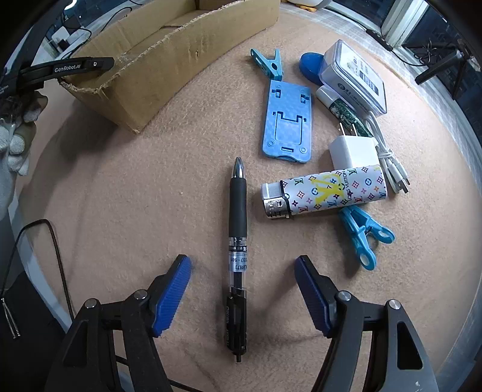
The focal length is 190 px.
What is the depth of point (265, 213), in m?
0.117
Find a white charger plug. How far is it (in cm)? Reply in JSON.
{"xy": [354, 152], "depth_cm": 10.7}
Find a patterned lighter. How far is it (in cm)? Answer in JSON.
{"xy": [325, 191], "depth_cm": 10.3}
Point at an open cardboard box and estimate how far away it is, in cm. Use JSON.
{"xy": [157, 63], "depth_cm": 8.8}
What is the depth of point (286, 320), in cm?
11.3
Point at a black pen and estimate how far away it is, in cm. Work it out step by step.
Location: (237, 241)
Opposite edges: (228, 259), (247, 259)
Size in the image = 247 - 228 = 19 px
Physical size ~ 1.1 cm
Distance from the camera = focal length * physical size / size in the image = 190 * 1.1 / 19 = 11.0 cm
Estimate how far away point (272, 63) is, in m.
0.133
